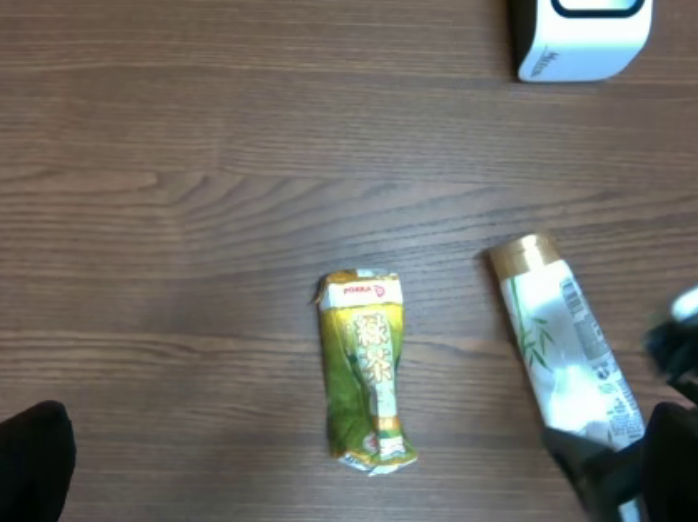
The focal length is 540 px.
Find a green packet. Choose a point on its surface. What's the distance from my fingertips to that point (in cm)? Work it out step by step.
Where the fingertips would meet: pixel (343, 434), depth ≈ 9.5 cm
Green packet: pixel (363, 307), depth ≈ 37.1 cm
Ahead = object depth - fingertip depth = 37.1 - 9.5 = 27.6 cm
Right of the fingertips ≈ 1.1 cm
Down from the fingertips ≈ 1.1 cm
Distance = √(ahead² + right² + down²) = √(27.6² + 1.1² + 1.1²) = 27.6 cm
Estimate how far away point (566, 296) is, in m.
0.381
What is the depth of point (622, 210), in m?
0.441
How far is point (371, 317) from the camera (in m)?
0.369
